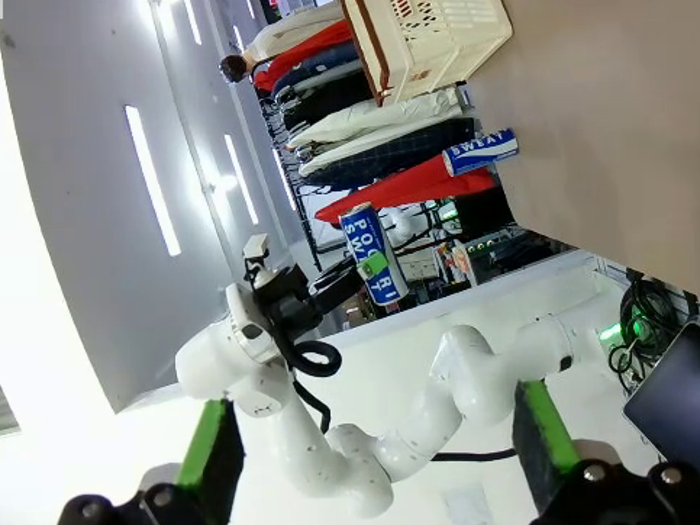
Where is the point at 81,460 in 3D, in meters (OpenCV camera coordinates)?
(-1.350, 0.991, 2.235)

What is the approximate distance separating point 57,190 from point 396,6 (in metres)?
2.219

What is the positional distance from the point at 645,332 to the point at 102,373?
2.237 meters

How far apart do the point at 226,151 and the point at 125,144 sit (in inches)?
98.84

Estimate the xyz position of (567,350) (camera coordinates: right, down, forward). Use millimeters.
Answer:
(413, 171, 925)

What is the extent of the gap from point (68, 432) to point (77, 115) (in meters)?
1.732

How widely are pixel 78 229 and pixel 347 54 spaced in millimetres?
1583

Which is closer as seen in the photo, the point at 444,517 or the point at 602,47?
the point at 602,47

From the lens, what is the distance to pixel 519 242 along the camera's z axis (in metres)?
3.791

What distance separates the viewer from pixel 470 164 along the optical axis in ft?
2.954

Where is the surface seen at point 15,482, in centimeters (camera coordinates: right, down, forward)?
(-191.1, 124.9, 232.7)

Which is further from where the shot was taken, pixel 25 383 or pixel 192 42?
pixel 192 42

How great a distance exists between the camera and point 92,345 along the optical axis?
2.222 meters

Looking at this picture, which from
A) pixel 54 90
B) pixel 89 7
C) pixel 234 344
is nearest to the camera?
pixel 234 344

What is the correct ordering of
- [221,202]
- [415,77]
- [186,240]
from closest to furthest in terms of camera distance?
[415,77] → [186,240] → [221,202]

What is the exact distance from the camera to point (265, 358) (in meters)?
0.693

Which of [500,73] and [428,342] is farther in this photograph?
[428,342]

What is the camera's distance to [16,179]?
203.8 centimetres

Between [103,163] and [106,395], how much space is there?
1415 mm

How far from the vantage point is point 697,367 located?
612 millimetres

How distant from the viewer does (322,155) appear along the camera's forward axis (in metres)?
2.078

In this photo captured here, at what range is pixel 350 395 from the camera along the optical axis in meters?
2.117

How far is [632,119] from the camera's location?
464mm
